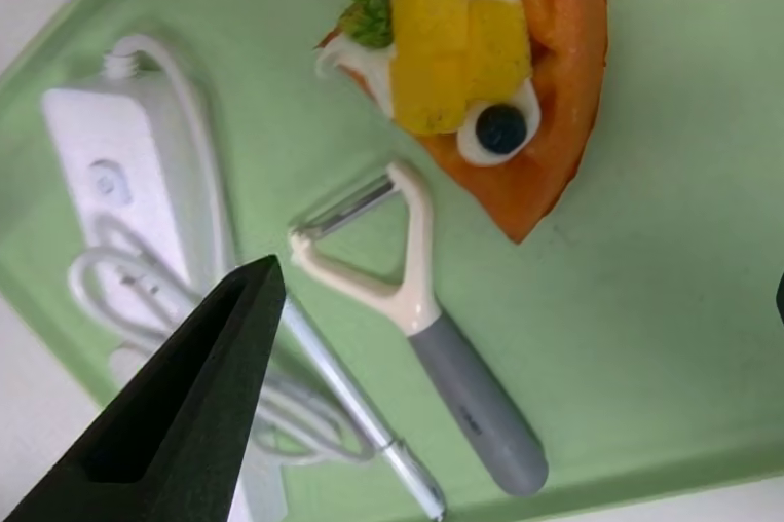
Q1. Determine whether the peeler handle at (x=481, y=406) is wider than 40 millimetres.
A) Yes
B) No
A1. B

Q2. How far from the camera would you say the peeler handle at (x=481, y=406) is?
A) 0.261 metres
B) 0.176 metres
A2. A

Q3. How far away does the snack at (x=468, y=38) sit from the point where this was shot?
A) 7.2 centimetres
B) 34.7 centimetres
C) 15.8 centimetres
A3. C

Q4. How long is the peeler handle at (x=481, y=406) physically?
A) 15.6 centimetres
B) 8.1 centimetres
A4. B

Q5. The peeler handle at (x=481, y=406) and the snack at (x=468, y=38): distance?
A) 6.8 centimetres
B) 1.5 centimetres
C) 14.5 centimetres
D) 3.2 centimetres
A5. C

